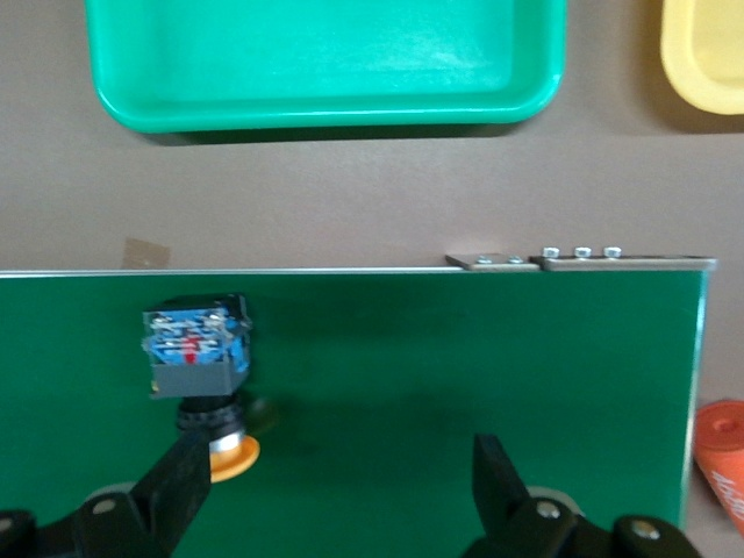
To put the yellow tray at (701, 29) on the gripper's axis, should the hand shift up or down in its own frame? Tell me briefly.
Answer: Shift up.
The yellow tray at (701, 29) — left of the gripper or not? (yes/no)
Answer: No.
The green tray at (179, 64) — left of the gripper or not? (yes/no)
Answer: Yes.
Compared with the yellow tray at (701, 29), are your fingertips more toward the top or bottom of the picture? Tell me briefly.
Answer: The fingertips are nearer the bottom of the picture than the yellow tray at (701, 29).
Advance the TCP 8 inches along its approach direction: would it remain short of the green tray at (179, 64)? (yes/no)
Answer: No.
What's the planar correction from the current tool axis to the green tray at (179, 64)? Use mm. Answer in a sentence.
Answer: It's 104 millimeters to the left and 175 millimeters up in the gripper's frame.
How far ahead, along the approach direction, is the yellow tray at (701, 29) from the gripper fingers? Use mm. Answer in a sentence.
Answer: The gripper's remaining advance to be level with the yellow tray at (701, 29) is 103 millimeters.
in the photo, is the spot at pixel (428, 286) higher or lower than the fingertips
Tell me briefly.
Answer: In the photo, the spot at pixel (428, 286) appears higher than the fingertips.
